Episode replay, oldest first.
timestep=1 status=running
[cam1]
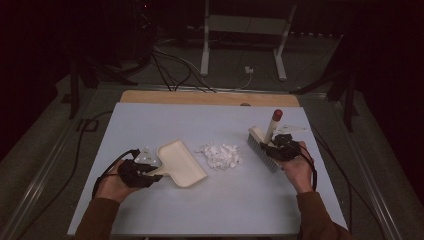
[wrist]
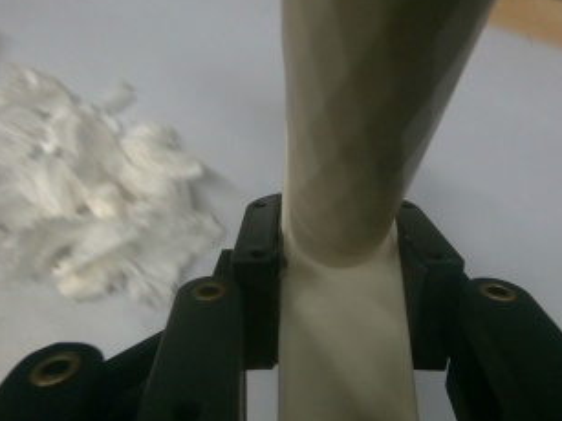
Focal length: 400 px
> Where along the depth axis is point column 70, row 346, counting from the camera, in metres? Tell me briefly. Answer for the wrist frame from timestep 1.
I'd say 0.063m.
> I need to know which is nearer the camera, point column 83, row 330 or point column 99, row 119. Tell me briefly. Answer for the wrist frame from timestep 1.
Going with point column 83, row 330.
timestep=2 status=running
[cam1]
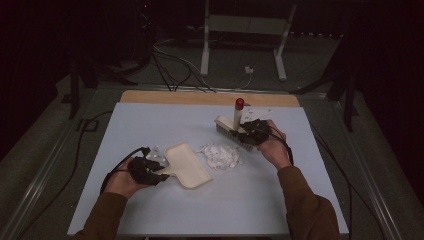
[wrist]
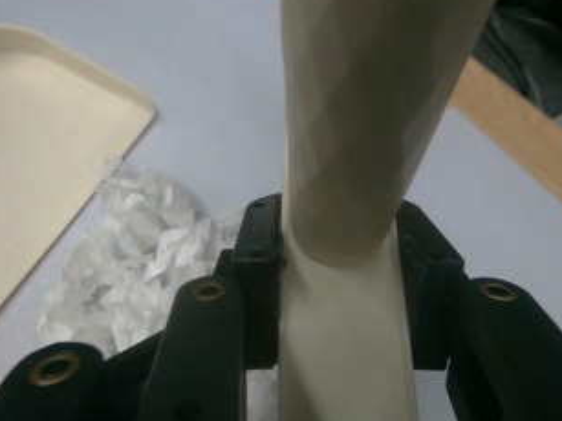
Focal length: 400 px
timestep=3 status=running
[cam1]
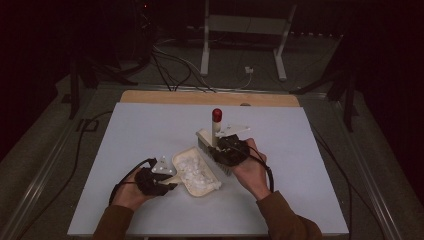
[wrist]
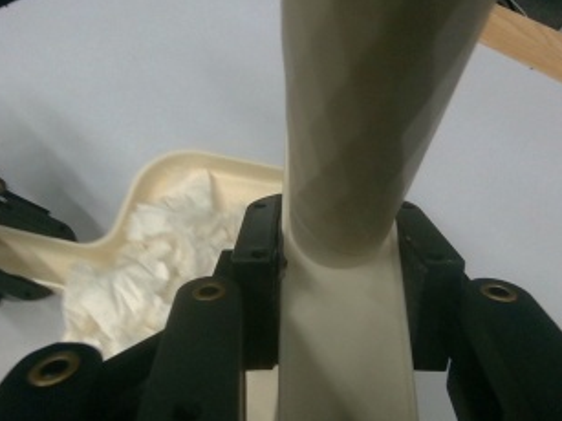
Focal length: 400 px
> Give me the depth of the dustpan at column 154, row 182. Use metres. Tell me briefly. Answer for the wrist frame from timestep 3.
That's 0.234m.
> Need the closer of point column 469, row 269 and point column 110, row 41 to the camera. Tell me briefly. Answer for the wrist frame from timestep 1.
Closer: point column 469, row 269
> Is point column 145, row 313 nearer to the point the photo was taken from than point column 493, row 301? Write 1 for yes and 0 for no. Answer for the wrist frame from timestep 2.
0
